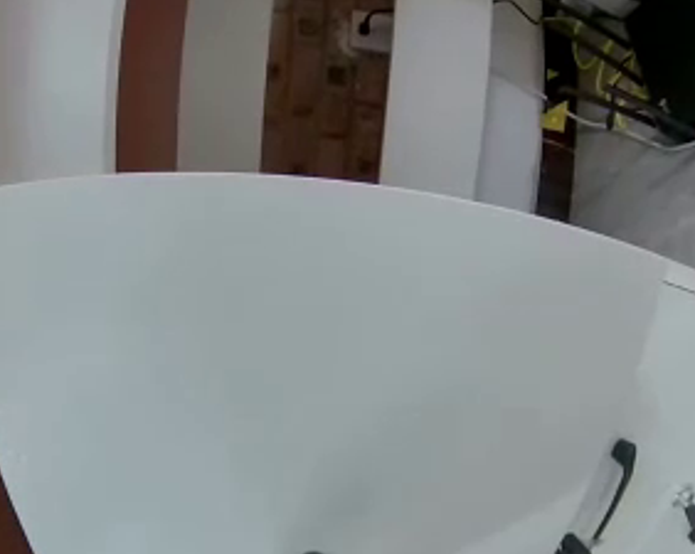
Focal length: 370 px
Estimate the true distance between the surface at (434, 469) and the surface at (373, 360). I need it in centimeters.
The distance is about 5.9 cm.

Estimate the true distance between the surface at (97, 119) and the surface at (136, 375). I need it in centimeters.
The distance is about 11.1 cm.

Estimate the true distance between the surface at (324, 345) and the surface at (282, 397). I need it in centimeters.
The distance is about 2.5 cm.

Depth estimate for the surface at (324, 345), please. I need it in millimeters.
About 129 mm.

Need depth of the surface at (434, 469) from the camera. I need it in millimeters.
Approximately 143 mm.

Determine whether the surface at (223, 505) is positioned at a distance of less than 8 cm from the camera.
no

